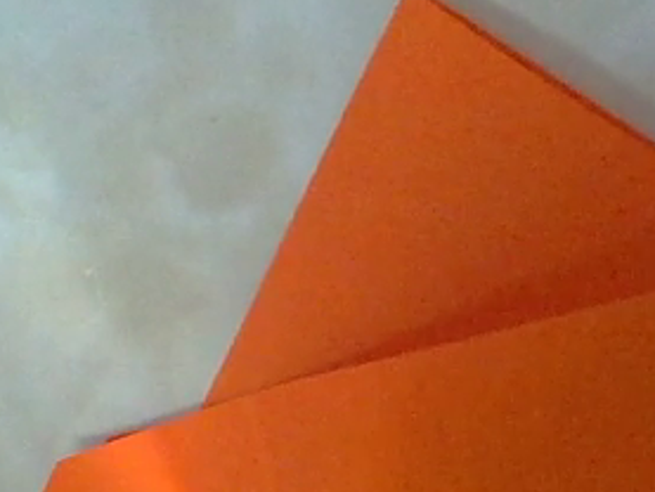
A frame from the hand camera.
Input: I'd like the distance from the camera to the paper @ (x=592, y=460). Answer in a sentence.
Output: Looking through the camera, the paper @ (x=592, y=460) is about 6.9 cm away.
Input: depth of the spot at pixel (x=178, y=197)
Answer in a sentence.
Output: The picture puts the spot at pixel (x=178, y=197) at a depth of 9.1 cm.
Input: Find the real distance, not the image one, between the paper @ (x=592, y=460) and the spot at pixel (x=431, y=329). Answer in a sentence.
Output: Taking depth into account, the paper @ (x=592, y=460) and the spot at pixel (x=431, y=329) are 1.7 cm apart.
